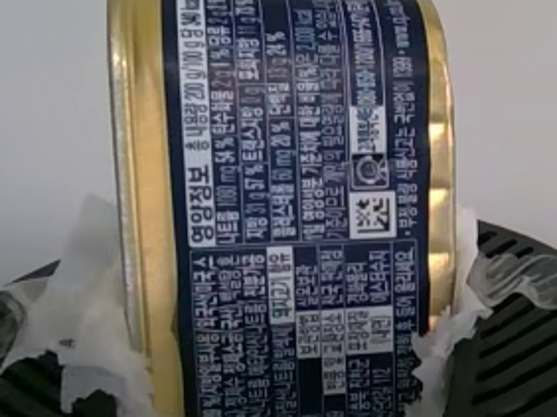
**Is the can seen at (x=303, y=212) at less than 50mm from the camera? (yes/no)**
no

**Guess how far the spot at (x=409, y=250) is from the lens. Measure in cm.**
Looks like 10.7cm.

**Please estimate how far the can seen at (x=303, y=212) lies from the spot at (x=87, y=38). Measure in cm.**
Estimated: 41.8cm.

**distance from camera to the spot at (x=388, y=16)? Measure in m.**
The spot at (x=388, y=16) sits about 0.107m away.

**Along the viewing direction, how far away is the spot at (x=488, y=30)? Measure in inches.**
Looks like 20.7in.

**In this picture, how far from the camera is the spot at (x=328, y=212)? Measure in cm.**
Its depth is about 10.6cm.

